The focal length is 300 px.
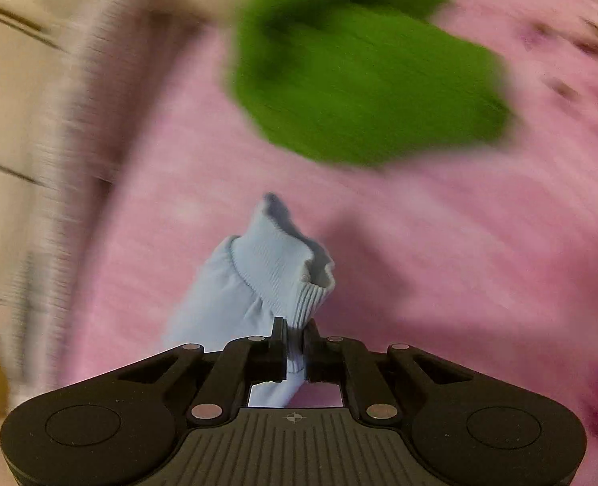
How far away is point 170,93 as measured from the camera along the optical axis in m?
0.473

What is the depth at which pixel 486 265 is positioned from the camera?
0.497 feet

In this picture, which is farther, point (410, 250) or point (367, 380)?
point (410, 250)

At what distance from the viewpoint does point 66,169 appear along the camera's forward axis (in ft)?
1.365

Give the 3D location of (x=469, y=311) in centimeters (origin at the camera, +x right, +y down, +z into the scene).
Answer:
(10.0, 3.9, 15.0)

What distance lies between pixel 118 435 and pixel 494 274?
18.7cm

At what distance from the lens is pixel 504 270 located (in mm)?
144

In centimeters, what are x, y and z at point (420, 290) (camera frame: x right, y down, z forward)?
(7.5, 2.9, 17.1)

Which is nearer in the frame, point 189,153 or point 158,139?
point 189,153

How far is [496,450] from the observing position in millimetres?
37

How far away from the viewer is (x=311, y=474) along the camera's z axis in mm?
39

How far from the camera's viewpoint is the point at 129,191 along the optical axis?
0.464 meters

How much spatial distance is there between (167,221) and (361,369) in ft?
1.131

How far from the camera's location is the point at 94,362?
43.2 centimetres

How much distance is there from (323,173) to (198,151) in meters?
0.199

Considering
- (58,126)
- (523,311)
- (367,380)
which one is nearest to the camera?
(367,380)

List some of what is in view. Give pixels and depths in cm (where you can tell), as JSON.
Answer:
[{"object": "pink sheet", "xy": [434, 257], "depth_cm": 17.1}, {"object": "blue sleeve", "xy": [279, 269]}, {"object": "green garment", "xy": [359, 73]}]

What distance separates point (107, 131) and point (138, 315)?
379 mm
